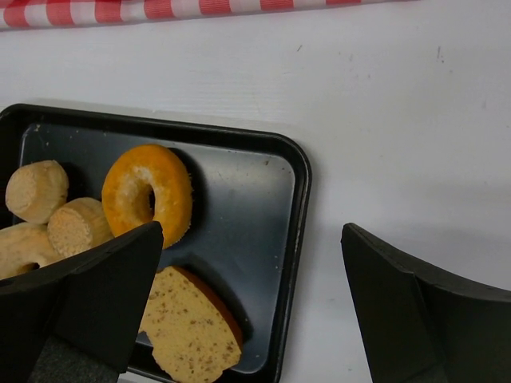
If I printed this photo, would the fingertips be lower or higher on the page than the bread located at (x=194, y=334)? higher
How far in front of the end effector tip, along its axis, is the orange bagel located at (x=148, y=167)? 10.9 centimetres
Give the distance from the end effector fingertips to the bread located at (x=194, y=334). 17.9 centimetres
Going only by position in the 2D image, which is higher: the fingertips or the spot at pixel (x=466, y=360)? the fingertips
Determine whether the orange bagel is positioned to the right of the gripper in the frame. no
